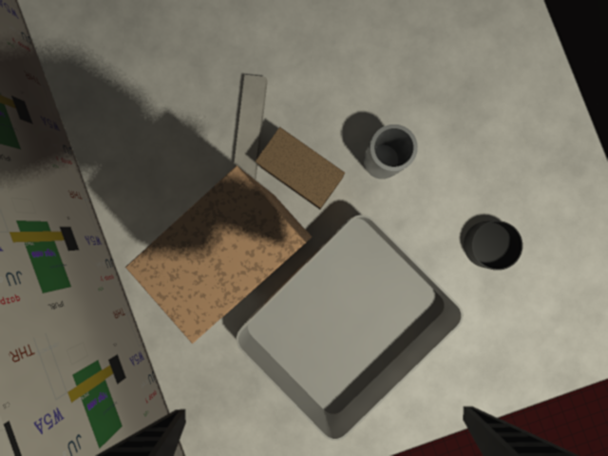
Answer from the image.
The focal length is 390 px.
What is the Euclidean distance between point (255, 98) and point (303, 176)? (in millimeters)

127 mm

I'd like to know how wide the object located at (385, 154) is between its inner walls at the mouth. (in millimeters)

42 mm

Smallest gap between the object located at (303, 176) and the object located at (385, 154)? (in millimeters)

30 mm

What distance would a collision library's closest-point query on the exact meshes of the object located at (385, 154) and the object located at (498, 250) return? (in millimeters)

114 mm

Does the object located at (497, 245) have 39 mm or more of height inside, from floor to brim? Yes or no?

No

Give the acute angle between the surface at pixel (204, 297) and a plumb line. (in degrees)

90°

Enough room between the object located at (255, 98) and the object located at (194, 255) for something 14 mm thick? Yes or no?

No

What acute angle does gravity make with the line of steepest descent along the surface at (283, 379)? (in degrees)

0°

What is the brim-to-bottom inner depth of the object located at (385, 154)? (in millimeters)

76 mm

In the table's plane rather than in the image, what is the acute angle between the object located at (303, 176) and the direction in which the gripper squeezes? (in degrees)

35°

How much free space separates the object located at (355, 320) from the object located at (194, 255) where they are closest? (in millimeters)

17 mm

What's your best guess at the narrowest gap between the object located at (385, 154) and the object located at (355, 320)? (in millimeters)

52 mm

